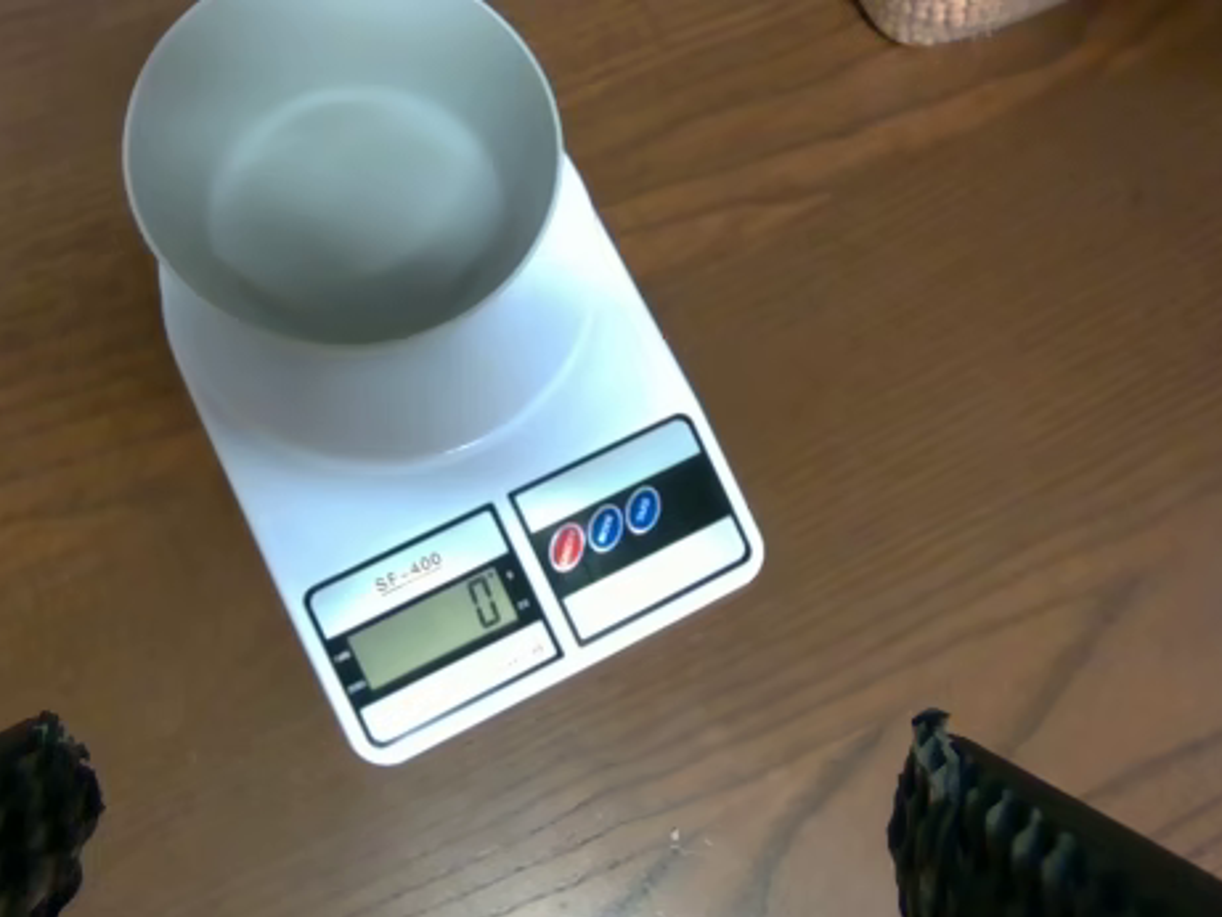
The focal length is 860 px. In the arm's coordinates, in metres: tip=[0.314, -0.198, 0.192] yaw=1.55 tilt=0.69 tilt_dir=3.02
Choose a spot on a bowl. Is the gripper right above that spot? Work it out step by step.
Bowl: pixel (340, 184)
Going straight down, the gripper lands at: (443, 715)
Offset right in the picture ≈ -0.039 m
Offset up in the picture ≈ 0.167 m
Picture right, in the arm's axes = (cos(yaw), sin(yaw)) = (cos(1.55), sin(1.55)) = (0.021, 1.000)
Picture up, in the arm's axes = (-sin(yaw), cos(yaw)) = (-1.000, 0.021)
Move = offset right × picture right + offset up × picture up = -0.039 × (0.021, 1.000) + 0.167 × (-1.000, 0.021) = (-0.168, -0.035) m
Goal = tip + move = (0.314, -0.198) + (-0.168, -0.035) = (0.146, -0.233) m
Distance to move = √((-0.168)² + (-0.035)²) = 0.172 m
Lined up (within 0.02 m)? 0.172 ≥ 0.02, so no
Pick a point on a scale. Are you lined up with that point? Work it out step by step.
Scale: pixel (414, 465)
Going straight down, the gripper lands at: (443, 715)
Offset right in the picture ≈ -0.013 m
Offset up in the picture ≈ 0.077 m
Picture right, in the arm's axes = (cos(yaw), sin(yaw)) = (cos(1.55), sin(1.55)) = (0.021, 1.000)
Picture up, in the arm's axes = (-sin(yaw), cos(yaw)) = (-1.000, 0.021)
Move = offset right × picture right + offset up × picture up = -0.013 × (0.021, 1.000) + 0.077 × (-1.000, 0.021) = (-0.077, -0.011) m
Goal = tip + move = (0.314, -0.198) + (-0.077, -0.011) = (0.237, -0.209) m
Distance to move = √((-0.077)² + (-0.011)²) = 0.078 m
Lined up (within 0.02 m)? 0.078 ≥ 0.02, so no
